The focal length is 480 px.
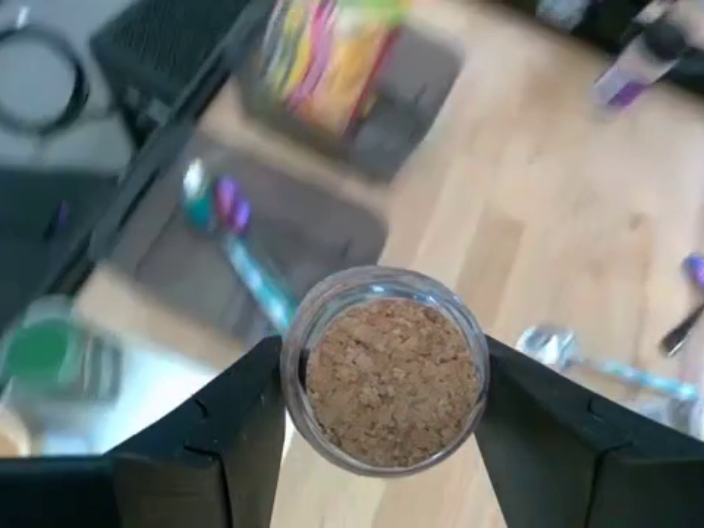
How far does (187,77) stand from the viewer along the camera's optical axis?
2.654 feet

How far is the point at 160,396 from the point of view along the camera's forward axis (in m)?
0.370

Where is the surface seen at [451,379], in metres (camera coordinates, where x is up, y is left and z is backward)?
(-0.020, -0.017, -0.081)

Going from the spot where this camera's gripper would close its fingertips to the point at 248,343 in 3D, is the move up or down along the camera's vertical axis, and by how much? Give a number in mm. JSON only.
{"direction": "down", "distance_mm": 48}

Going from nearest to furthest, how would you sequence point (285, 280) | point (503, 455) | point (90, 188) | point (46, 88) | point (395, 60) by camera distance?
point (503, 455) < point (285, 280) < point (395, 60) < point (90, 188) < point (46, 88)

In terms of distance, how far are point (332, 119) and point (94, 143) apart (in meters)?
1.163

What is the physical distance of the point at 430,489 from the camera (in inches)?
15.33

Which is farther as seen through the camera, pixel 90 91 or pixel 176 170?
pixel 90 91

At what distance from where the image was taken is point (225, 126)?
474 millimetres

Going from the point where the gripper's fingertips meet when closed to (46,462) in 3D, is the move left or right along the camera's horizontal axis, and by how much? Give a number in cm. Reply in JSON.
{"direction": "left", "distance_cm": 2.7}

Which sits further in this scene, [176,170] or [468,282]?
[468,282]

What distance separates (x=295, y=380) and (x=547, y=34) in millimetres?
668

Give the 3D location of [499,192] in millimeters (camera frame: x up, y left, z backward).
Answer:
(75, -155, -511)

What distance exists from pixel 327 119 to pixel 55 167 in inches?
23.48

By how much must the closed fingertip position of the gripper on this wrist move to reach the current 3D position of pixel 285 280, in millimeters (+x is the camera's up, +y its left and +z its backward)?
(5, 65, -318)

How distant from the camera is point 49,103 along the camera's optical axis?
1.328 m

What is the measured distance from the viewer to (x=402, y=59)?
0.492m

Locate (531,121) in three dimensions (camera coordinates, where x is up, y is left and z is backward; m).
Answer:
(0.165, -0.206, -0.557)

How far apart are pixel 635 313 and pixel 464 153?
0.238m

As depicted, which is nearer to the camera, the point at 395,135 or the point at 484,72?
the point at 395,135

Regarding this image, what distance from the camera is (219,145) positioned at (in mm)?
404

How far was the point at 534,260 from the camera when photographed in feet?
1.604

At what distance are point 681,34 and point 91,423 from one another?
65.2cm

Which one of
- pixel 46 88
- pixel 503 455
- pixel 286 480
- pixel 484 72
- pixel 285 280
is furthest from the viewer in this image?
pixel 46 88

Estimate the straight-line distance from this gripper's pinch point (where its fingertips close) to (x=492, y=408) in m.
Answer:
0.031

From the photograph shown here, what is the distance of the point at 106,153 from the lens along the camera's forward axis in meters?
1.331

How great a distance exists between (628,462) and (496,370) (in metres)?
0.033
